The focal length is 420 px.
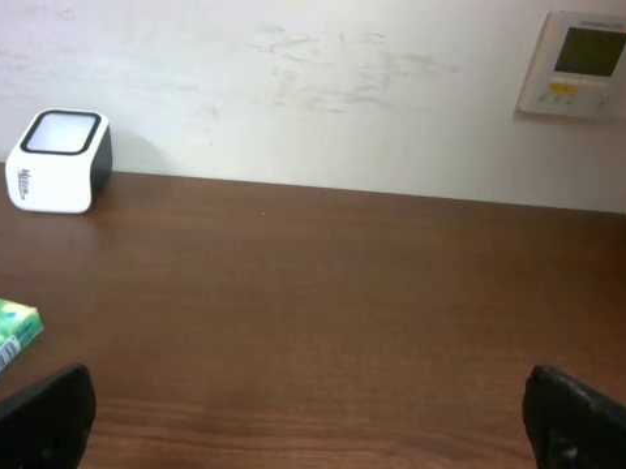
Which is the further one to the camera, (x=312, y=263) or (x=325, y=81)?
(x=325, y=81)

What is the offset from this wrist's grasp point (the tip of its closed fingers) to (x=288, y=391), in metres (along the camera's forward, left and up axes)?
(0.207, 0.015, -0.078)

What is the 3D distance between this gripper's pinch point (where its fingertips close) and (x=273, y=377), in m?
0.230

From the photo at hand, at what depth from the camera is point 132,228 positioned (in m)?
0.474

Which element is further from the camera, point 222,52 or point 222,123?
point 222,123

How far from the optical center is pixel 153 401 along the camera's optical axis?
28.0cm

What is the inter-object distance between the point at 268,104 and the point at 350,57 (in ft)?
0.419

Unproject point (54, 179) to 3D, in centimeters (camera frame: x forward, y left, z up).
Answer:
(46.6, 29.2, 6.2)

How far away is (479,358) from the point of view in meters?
0.357

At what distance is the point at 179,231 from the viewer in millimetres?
483

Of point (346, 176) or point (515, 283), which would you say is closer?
point (515, 283)

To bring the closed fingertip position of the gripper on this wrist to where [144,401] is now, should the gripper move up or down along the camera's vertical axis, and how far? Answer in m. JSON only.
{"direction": "down", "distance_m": 0.078}

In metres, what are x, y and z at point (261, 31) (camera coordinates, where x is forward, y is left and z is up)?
(0.542, 0.067, 0.262)

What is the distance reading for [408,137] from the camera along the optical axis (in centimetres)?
62.7

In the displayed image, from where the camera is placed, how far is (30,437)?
73 millimetres

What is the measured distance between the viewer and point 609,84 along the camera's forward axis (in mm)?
616

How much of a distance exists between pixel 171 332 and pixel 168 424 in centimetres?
8.5

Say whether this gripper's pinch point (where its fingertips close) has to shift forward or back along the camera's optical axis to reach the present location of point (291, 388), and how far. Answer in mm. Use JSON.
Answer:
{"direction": "forward", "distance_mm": 210}

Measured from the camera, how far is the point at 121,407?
27.4 centimetres

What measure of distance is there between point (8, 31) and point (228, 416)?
55.4 cm

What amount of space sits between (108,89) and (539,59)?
593 mm

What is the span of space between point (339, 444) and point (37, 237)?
1.223 feet

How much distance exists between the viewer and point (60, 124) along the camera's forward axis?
0.509 m

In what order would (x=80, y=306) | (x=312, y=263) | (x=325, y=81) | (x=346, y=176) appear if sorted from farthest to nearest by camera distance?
(x=346, y=176), (x=325, y=81), (x=312, y=263), (x=80, y=306)

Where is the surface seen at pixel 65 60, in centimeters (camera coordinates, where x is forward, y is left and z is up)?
(54.0, 32.3, 22.8)

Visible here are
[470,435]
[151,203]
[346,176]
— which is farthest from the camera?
[346,176]

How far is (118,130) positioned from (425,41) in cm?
44.1
